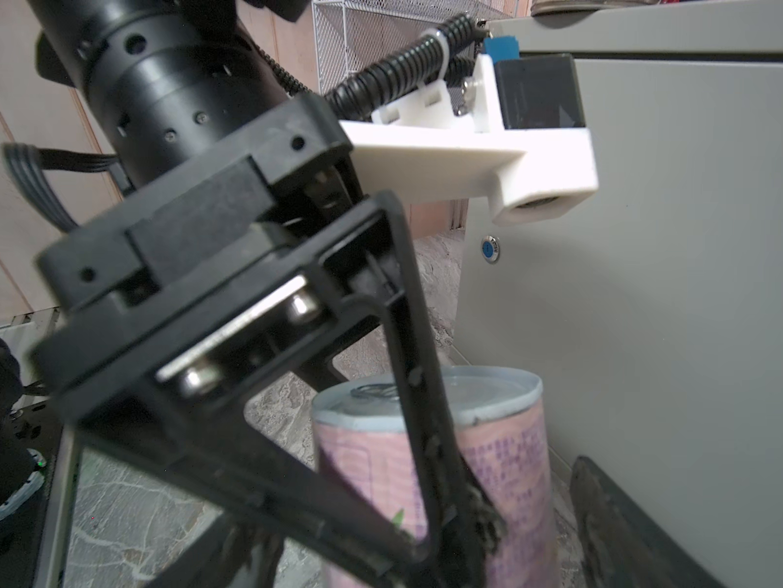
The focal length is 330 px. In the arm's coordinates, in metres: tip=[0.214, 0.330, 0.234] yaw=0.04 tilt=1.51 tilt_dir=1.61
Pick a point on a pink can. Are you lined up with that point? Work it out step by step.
Pink can: pixel (496, 403)
Spot straight below the gripper: (425, 474)
Gap right in the image ≈ 0.017 m
Gap up in the image ≈ 0.002 m
Image right, in the arm's axes = (cos(yaw), sin(yaw)) = (cos(0.04), sin(0.04)) = (0.999, 0.040)
Image up, in the arm's axes = (-sin(yaw), cos(yaw)) = (-0.040, 0.999)
Move = gap right · image right + gap up · image up = 0.017 · (0.999, 0.040) + 0.002 · (-0.040, 0.999) = (0.017, 0.003) m
New position = tip + move = (0.214, 0.330) + (0.017, 0.003) = (0.231, 0.333) m
Distance to move = √(0.017² + 0.003²) = 0.017 m
Lined up (within 0.02 m)? 0.017 < 0.02, so yes
